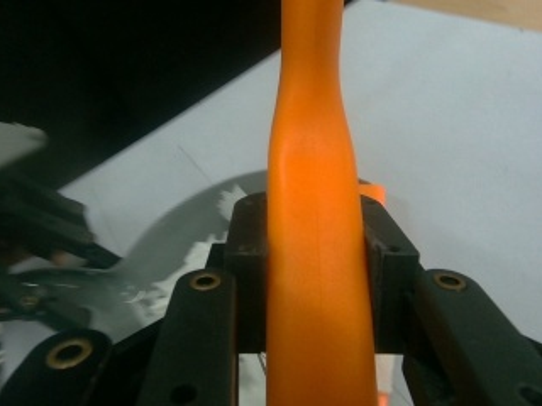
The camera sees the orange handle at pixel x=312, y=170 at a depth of 90 millimetres.
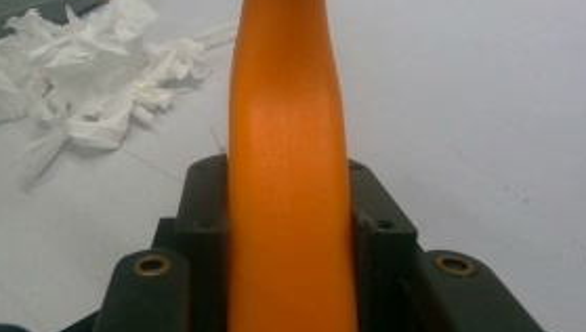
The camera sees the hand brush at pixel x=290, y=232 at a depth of 81 millimetres.
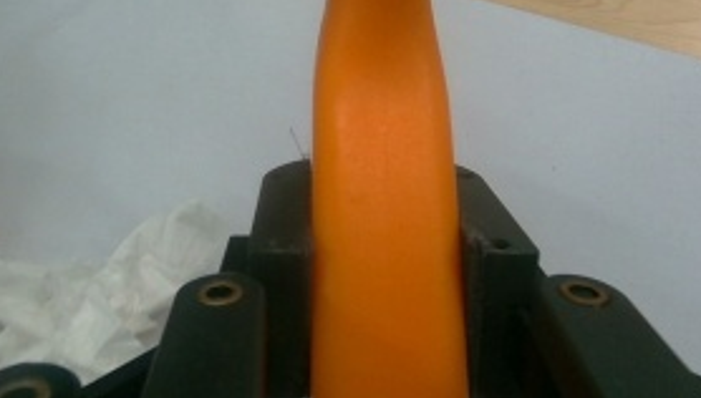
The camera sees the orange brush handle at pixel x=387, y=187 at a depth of 86 millimetres.
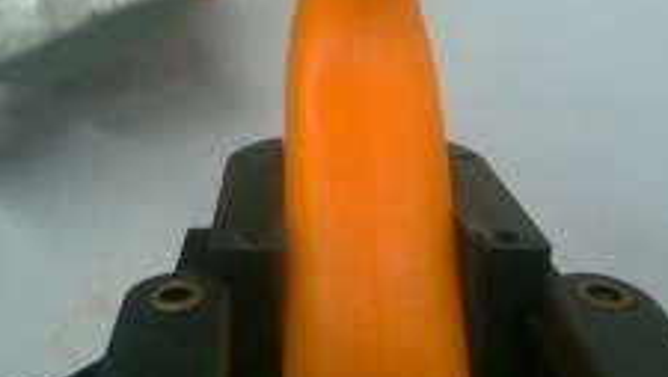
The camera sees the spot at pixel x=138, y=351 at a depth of 62 millimetres.
